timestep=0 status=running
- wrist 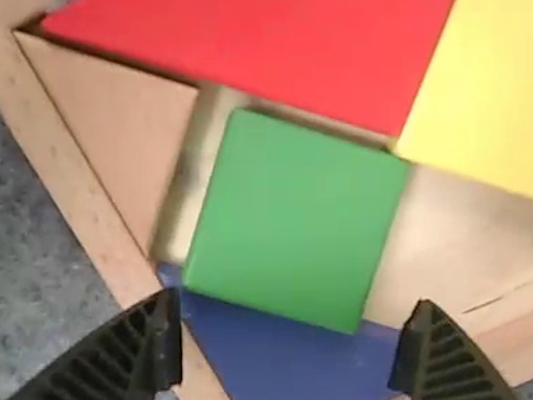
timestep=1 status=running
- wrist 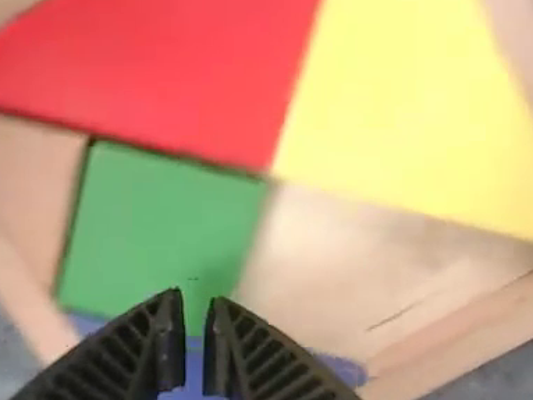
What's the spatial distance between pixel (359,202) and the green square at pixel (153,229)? 1.7 in.
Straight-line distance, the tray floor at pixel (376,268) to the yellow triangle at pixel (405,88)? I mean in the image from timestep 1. 1.5 in.
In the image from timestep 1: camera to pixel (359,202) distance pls 5.3 in.
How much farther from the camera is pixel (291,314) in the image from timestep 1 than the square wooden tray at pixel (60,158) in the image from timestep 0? 0.8 in.
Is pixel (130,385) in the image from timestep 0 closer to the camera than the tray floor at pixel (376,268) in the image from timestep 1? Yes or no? Yes.
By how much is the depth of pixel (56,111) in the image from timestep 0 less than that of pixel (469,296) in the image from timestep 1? 0.9 in.
